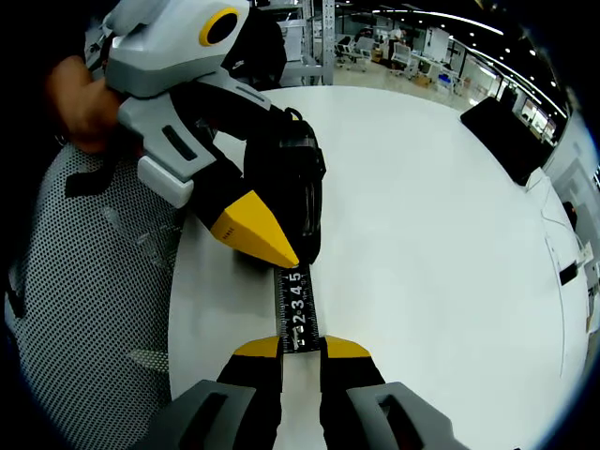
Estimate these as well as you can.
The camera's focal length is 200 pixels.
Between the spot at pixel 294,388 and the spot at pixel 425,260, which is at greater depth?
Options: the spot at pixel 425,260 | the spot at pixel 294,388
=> the spot at pixel 425,260
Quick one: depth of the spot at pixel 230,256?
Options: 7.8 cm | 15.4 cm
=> 15.4 cm
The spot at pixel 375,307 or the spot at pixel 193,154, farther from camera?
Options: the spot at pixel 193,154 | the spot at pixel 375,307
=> the spot at pixel 375,307
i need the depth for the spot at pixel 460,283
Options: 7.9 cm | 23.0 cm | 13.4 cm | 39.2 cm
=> 13.4 cm
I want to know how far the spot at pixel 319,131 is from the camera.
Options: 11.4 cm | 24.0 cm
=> 24.0 cm
